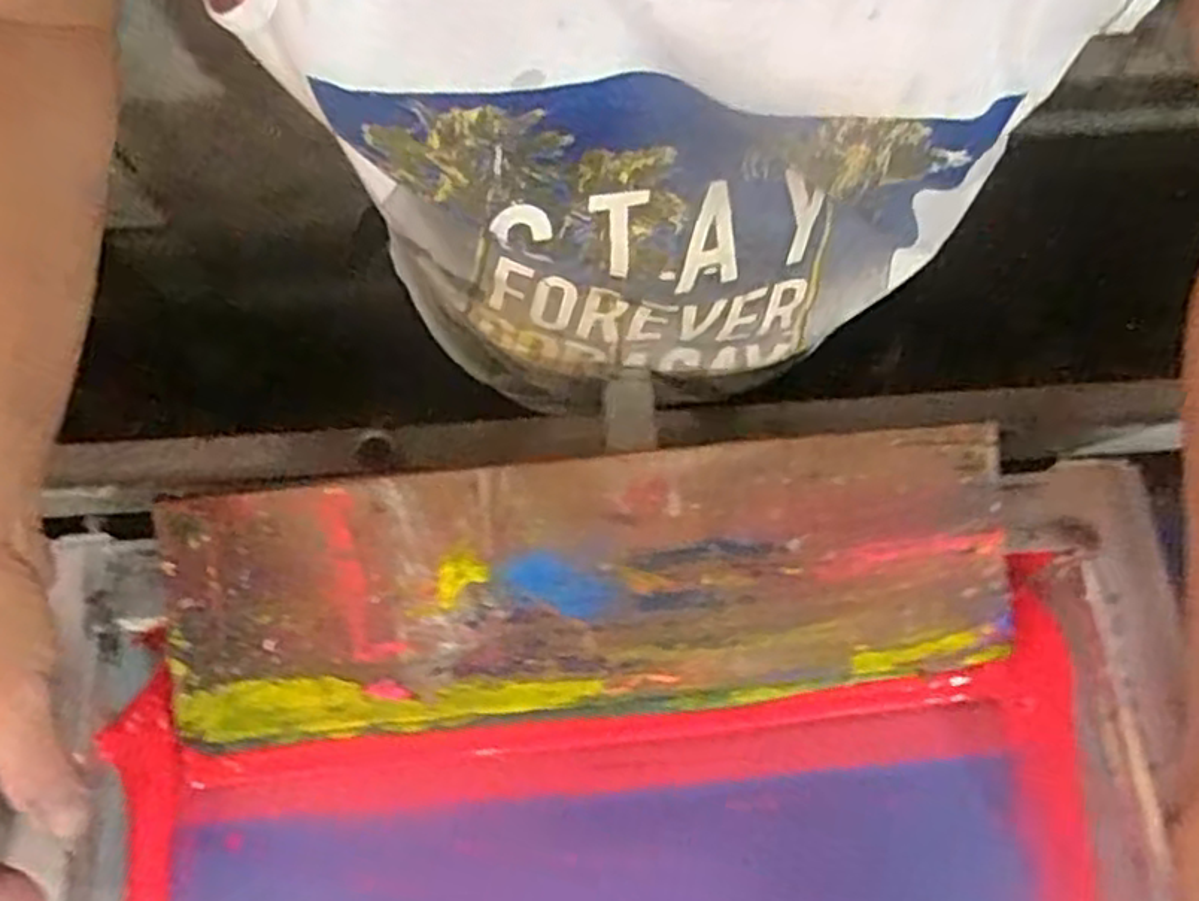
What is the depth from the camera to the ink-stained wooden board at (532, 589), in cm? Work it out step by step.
Edge pixels: (166, 627), (1006, 546)
Physical size across the line of sight: about 38.1 cm
Size in the image = sqrt((1006 - 166)^2 + (627 - 546)^2) = 844 px
Focal length: about 940 px
Depth = focal length * physical size / size in the image = 940 * 38.1 / 844 = 42.4 cm
